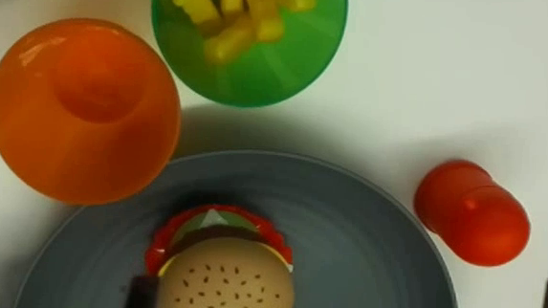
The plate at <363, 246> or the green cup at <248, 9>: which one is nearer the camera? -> The green cup.
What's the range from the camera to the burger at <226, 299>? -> About 32.9cm.
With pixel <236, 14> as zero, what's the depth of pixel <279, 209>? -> About 5.1cm.
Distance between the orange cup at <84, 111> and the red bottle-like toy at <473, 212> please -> About 20.3cm.
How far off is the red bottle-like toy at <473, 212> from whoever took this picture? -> About 35.5cm.
